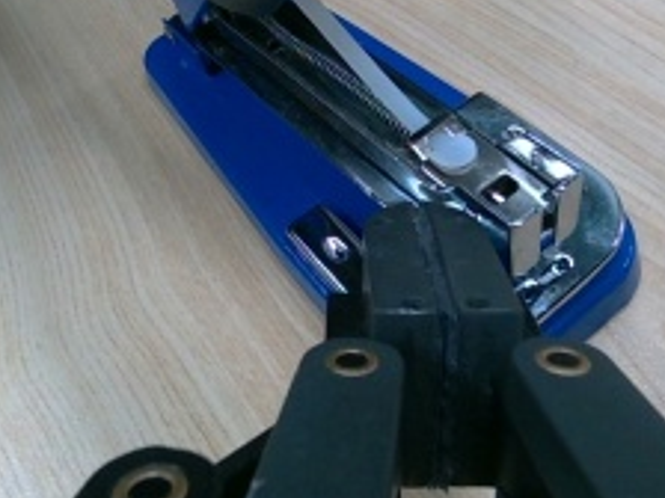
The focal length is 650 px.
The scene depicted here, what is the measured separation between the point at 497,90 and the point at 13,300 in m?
0.13

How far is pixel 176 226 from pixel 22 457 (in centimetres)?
5.7

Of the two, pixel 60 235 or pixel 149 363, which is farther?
pixel 60 235

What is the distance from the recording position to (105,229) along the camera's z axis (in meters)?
0.16

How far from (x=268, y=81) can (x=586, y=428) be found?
107mm

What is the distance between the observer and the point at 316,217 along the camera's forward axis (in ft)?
0.42

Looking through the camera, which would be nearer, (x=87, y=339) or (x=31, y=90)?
(x=87, y=339)

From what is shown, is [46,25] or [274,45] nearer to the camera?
[274,45]

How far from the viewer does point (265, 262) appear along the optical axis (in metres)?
0.14

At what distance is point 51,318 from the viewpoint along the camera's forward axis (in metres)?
0.15

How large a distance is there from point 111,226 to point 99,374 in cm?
3.9

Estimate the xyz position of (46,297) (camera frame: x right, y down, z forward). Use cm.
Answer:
(-6.5, 1.1, 15.0)

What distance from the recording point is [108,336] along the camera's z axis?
0.462 feet

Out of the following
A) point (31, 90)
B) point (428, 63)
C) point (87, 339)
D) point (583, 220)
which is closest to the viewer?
point (583, 220)

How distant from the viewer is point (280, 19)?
0.467 ft

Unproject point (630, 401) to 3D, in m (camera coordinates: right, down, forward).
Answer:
(0.027, 0.014, 0.058)

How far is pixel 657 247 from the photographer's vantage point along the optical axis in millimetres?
128

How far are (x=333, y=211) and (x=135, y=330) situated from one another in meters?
0.05

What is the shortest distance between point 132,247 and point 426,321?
10.2cm

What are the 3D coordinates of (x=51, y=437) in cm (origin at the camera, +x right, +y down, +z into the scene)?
(-5.5, 3.7, 13.0)

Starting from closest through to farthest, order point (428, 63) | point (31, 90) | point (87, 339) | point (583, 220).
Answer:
point (583, 220) → point (87, 339) → point (428, 63) → point (31, 90)

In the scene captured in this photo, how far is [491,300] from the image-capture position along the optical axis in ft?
0.23

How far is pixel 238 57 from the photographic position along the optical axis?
0.15m
